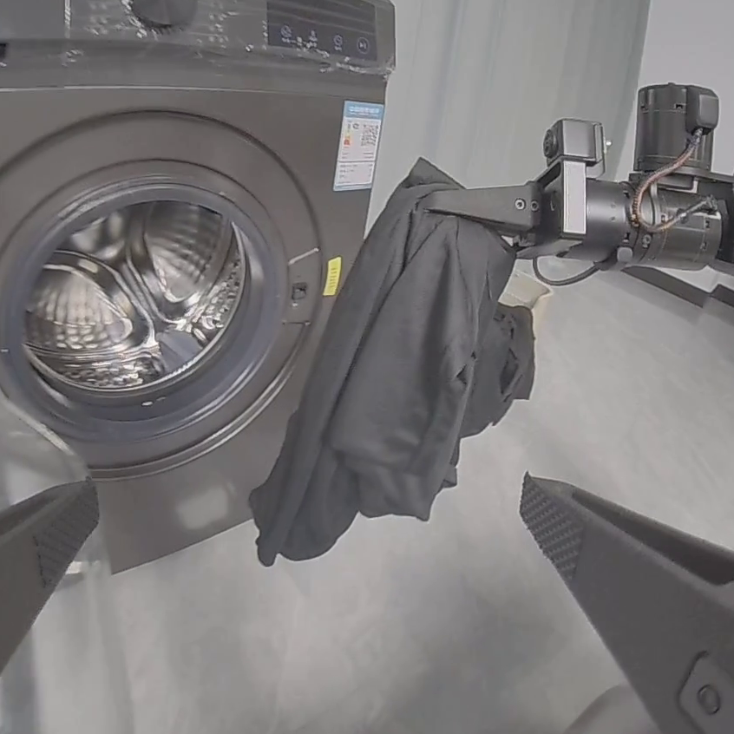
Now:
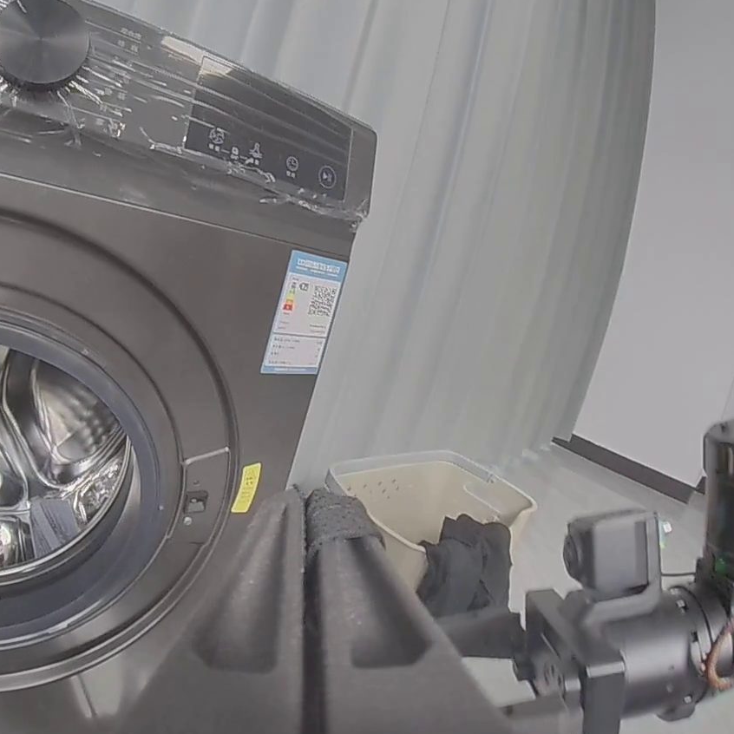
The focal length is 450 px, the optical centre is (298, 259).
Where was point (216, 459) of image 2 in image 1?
[310, 257]
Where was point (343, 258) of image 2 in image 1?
[380, 102]
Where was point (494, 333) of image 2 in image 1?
[513, 153]
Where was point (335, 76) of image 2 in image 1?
out of view
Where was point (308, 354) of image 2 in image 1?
[364, 174]
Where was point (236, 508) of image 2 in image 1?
[327, 292]
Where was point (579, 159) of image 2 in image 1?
out of view
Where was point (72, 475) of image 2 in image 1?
[184, 308]
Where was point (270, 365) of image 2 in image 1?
[339, 185]
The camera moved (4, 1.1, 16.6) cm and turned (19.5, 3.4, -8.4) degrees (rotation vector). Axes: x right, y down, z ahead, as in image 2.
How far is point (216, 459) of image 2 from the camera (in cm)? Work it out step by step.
Match in image 1: (310, 257)
Lens distortion: too large to triangulate
Depth ≈ 38.3 cm
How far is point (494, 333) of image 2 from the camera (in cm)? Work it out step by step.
Match in image 1: (513, 153)
Lens distortion: too large to triangulate
Depth ≈ 138.1 cm
